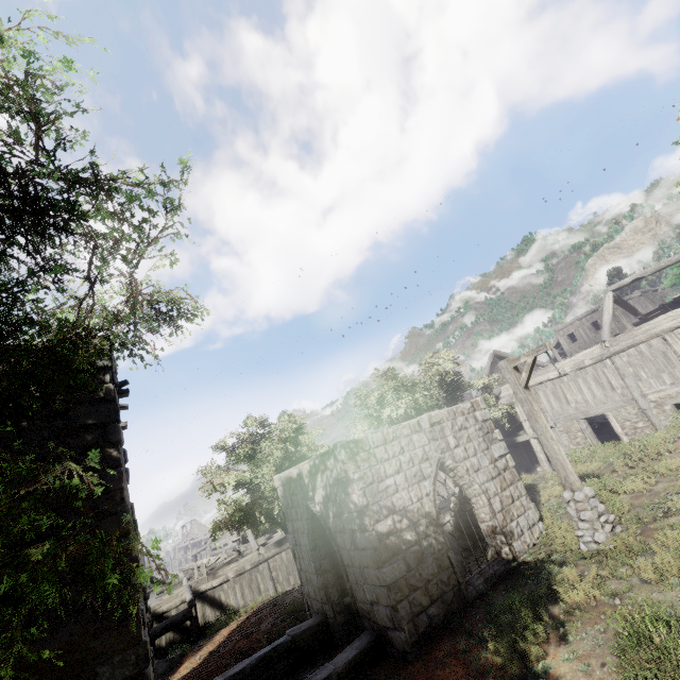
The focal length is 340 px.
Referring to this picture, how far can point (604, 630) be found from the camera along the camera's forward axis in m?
5.59

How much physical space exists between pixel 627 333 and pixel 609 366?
74.8 inches

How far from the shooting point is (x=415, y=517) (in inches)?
349

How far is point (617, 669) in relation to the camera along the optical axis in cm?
480

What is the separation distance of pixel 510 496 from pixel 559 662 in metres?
5.35

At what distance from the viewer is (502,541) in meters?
9.70

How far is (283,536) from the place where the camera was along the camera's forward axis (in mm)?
26547

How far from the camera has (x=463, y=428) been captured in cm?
1108

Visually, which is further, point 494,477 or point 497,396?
point 497,396

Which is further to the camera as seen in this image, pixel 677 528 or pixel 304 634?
pixel 304 634

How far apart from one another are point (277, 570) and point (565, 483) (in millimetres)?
21733

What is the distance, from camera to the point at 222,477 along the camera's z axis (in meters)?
15.4

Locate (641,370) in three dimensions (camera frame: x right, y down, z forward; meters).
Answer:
(14.74, 1.48, 16.64)

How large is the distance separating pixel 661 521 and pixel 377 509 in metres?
6.50

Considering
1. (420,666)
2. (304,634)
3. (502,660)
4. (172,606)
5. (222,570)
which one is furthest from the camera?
(222,570)

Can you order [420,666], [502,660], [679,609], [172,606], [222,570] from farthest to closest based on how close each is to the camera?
[222,570]
[172,606]
[420,666]
[502,660]
[679,609]

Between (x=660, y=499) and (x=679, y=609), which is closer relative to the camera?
(x=679, y=609)

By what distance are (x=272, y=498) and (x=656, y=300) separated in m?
36.8

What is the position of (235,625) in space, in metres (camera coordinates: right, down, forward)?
(-4.92, 13.42, 15.99)

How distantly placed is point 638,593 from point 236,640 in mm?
14269

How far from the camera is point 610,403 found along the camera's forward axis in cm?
1778

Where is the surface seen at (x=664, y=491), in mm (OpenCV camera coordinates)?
(9152, 4269, 9586)

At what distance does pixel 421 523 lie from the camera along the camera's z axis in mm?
8875
